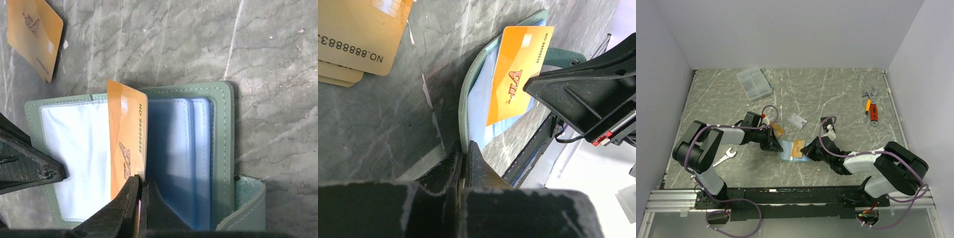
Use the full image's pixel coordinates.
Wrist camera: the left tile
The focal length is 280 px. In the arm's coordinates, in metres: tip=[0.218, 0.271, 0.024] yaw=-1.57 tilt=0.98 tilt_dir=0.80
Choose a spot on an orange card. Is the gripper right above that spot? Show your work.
Orange card: pixel (126, 147)
Where the gripper would land: (161, 176)
Offset right in the image ≈ -0.013 m
Offset up in the image ≈ 0.017 m
Image right, in the arm's axes = (cos(yaw), sin(yaw)) = (cos(-1.57), sin(-1.57)) = (0.001, -1.000)
Image up, in the arm's axes = (-sin(yaw), cos(yaw)) = (1.000, 0.001)
Move = offset right · image right + offset up · image up = -0.013 · (0.001, -1.000) + 0.017 · (1.000, 0.001) = (0.017, 0.013) m
Target = tip + move = (0.218, 0.271) + (0.017, 0.013) = (0.235, 0.284) m
Distance to move = √(0.017² + 0.013²) = 0.021 m
Lined up (within 0.02 m)? 0.021 ≥ 0.02, so no
